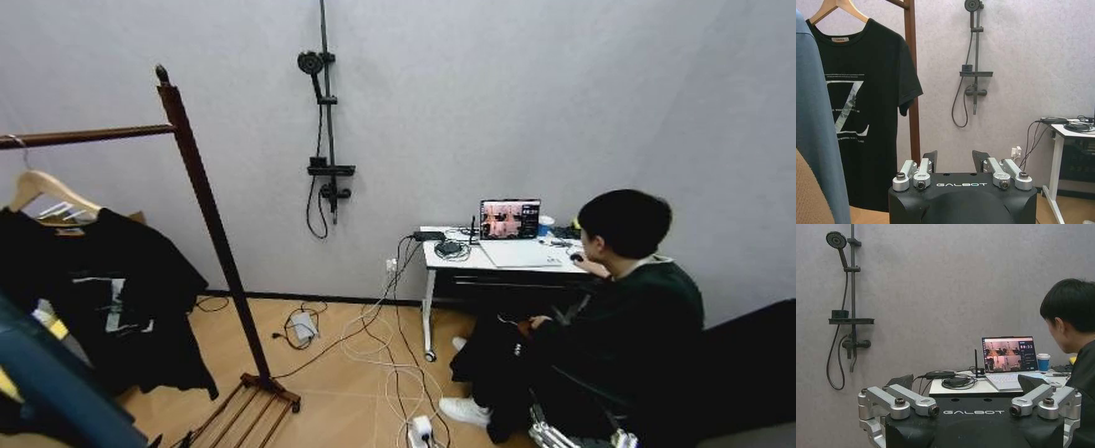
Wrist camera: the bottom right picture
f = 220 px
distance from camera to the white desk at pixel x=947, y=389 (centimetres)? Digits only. 114.4
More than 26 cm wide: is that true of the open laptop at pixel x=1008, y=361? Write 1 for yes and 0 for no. 1
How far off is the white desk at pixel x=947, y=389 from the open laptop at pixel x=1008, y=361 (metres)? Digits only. 0.452
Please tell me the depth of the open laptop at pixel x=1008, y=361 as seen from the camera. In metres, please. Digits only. 1.375
